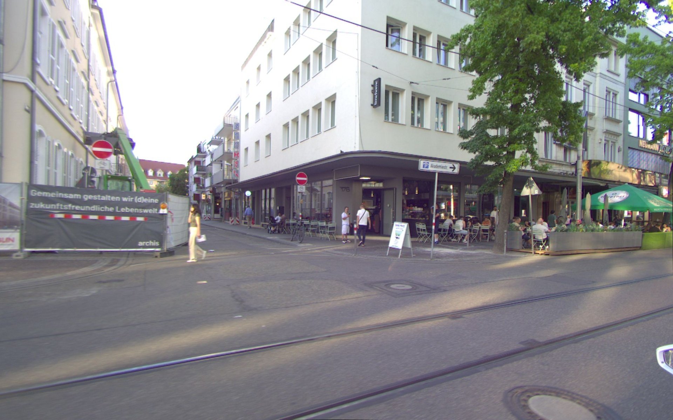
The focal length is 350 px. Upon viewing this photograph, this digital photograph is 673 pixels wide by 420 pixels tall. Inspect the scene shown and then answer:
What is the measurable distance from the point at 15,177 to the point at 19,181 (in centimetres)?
16

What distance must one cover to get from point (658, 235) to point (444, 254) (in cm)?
1565

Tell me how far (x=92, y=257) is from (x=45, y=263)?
1553 mm

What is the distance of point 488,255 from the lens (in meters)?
12.3

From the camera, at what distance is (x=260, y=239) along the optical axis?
16676mm

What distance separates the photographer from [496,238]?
1397cm

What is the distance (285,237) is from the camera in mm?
17618

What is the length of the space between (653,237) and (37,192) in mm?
27247

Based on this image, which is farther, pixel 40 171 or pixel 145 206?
pixel 40 171

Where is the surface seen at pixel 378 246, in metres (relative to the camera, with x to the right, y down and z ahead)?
(1.57, 1.30, 13.64)

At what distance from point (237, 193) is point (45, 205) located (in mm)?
25875

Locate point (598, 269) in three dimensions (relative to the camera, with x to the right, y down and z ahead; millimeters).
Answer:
(7231, 1530, 9608)

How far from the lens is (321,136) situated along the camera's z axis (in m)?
18.6

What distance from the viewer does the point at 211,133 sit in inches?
1846

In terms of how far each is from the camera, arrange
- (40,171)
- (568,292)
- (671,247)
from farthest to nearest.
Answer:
1. (671,247)
2. (40,171)
3. (568,292)

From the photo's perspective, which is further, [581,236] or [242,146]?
[242,146]

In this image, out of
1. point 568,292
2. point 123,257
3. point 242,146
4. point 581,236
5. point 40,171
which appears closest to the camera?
point 568,292

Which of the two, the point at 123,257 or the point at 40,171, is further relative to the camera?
the point at 40,171

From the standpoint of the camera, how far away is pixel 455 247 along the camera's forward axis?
1395 centimetres

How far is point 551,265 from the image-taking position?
10.4 m

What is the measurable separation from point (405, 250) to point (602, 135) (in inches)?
928

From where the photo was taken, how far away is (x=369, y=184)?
58.5 ft

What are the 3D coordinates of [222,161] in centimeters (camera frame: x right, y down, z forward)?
(-1446, -613, 4287)
